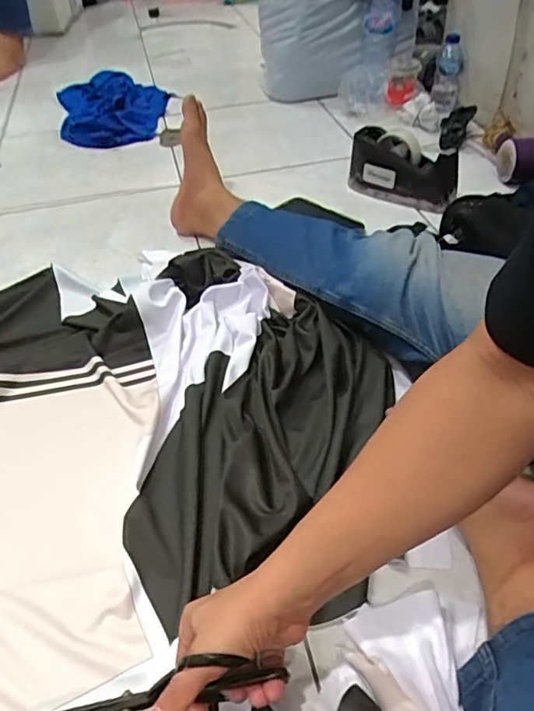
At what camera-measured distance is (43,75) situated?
73.86 inches

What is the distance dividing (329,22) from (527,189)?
608 millimetres

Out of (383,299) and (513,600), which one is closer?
(513,600)

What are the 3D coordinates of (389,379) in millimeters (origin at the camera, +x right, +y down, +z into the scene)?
(146, 28, 665)

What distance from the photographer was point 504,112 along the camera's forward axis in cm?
115.3

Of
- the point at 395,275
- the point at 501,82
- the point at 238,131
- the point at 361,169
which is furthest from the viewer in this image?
the point at 238,131

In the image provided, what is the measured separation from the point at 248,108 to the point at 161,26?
3.171ft

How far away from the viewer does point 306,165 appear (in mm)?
1145

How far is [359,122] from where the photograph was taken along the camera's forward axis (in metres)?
1.26

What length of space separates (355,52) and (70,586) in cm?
128.6

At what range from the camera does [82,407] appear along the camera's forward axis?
702mm

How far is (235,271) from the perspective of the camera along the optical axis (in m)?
0.81

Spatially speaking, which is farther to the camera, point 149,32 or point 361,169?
point 149,32

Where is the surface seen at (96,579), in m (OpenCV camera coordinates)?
(-0.161, 0.211, 0.528)

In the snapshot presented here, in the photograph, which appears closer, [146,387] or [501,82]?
[146,387]

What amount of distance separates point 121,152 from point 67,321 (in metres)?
0.62

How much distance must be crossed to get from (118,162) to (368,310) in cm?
83.3

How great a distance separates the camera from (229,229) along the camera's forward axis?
0.87 metres

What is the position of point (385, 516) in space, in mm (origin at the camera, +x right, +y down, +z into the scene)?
(82, 112, 388)

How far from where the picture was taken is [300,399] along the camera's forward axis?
2.279 ft

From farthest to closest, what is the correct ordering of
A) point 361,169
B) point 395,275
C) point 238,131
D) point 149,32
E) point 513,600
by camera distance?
point 149,32
point 238,131
point 361,169
point 395,275
point 513,600

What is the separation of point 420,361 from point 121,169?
0.88 m

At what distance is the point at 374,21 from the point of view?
1.20 m
